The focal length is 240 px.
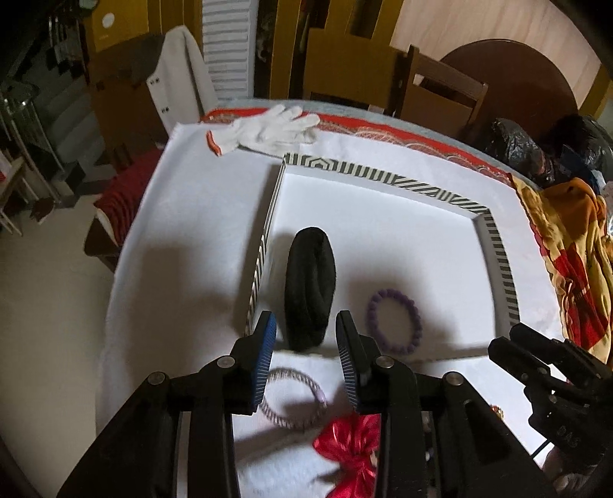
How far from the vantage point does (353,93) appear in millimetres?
726

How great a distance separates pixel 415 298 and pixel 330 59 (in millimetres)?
838

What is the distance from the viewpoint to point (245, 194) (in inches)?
11.01

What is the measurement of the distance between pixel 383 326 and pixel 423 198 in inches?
7.84

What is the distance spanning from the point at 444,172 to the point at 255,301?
1.344 feet

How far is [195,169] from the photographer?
29.2 cm

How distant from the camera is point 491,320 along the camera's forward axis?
24.2cm

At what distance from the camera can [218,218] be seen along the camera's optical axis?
25.8cm

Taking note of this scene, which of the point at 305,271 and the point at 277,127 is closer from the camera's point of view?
the point at 305,271

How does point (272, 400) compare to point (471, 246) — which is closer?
point (272, 400)

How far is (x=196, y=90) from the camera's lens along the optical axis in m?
0.589

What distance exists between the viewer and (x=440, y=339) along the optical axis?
0.223 meters

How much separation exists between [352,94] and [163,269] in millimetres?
878

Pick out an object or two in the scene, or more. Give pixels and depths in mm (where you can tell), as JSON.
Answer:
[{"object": "striped-rim white tray", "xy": [498, 245], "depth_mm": 270}, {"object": "purple beaded bracelet", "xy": [394, 321]}, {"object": "soft black fabric band", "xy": [309, 285]}]

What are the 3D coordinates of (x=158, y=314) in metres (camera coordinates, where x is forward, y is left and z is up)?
(0.198, 0.149, -0.057)

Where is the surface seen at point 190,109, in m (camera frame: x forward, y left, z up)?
(0.626, 0.405, 0.514)

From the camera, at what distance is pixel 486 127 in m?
0.616

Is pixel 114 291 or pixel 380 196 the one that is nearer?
pixel 114 291
